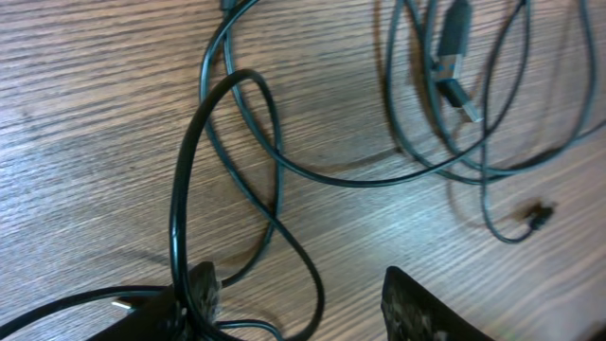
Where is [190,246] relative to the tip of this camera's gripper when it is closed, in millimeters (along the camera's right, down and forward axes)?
(-49, 0, 40)

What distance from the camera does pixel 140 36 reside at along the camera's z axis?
11.3cm

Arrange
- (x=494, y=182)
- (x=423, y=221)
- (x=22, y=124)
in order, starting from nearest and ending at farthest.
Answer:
(x=22, y=124) < (x=423, y=221) < (x=494, y=182)

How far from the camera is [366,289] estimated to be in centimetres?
18.4

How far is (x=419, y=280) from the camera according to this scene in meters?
0.202

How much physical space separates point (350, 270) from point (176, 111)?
12.4cm

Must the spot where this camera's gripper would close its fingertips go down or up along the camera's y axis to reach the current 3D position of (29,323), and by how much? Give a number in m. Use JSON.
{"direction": "down", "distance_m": 0.024}

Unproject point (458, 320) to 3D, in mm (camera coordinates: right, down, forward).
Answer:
(31, 30, 62)

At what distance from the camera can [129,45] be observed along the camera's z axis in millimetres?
113

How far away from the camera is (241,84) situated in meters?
0.131

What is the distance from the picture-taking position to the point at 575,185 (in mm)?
259

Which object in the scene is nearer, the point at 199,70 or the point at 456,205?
the point at 199,70

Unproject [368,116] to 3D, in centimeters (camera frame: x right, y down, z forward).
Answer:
(3.4, -2.9, 16.1)

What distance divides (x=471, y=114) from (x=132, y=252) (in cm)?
19.8

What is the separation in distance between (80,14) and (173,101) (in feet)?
0.133

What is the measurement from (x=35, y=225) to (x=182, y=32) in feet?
0.295

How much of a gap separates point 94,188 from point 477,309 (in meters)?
0.264

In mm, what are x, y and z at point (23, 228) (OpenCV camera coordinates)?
(-101, 21, 110)

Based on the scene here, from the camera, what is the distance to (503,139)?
0.210 m

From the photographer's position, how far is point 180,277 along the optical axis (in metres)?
0.075

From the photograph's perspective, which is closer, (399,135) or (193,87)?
(193,87)

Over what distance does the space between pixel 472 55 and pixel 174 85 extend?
0.556ft

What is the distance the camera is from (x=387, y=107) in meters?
0.165

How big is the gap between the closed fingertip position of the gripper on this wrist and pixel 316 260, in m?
0.072

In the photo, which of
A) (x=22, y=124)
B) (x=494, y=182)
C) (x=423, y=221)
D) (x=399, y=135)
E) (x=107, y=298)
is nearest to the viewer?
(x=22, y=124)

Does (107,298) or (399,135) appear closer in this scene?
(107,298)

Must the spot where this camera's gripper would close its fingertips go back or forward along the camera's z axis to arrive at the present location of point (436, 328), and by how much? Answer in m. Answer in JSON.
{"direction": "back", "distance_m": 0.035}
